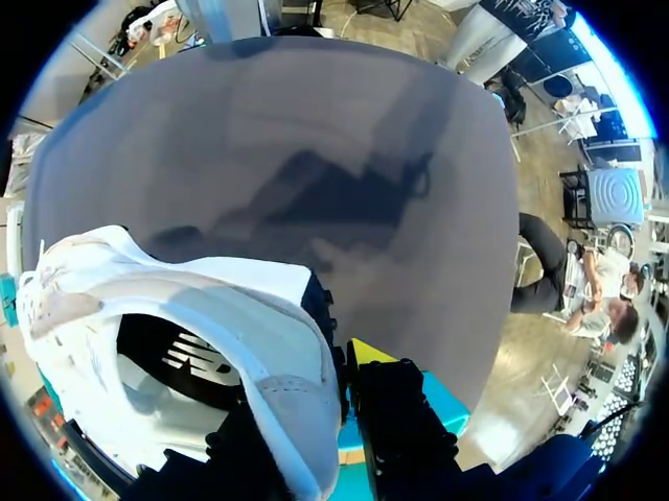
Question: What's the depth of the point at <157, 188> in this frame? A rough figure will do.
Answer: 26 centimeters, roughly.

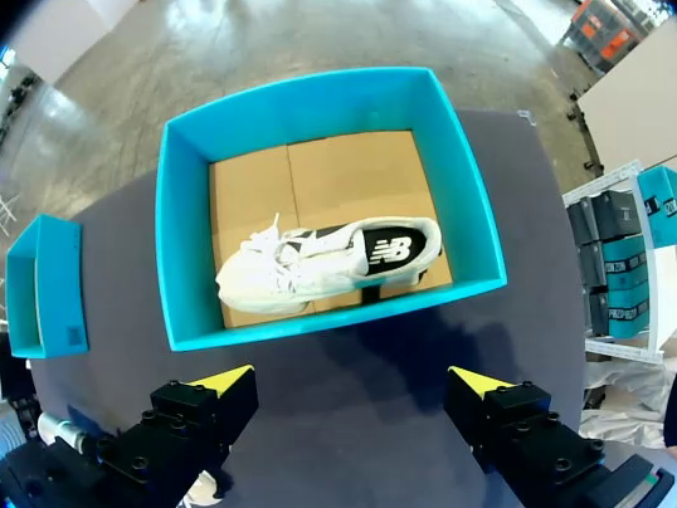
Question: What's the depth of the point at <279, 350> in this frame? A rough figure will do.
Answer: 37 centimeters, roughly.

